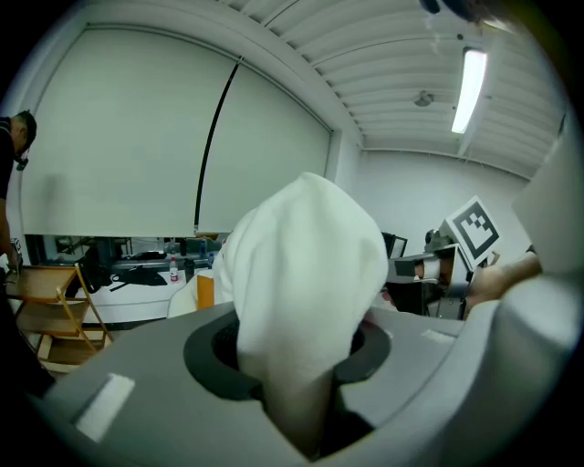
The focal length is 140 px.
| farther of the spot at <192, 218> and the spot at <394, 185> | The spot at <394, 185>. |
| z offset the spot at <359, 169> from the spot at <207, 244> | 1.0 m. |
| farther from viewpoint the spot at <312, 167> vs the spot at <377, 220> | The spot at <377, 220>. |
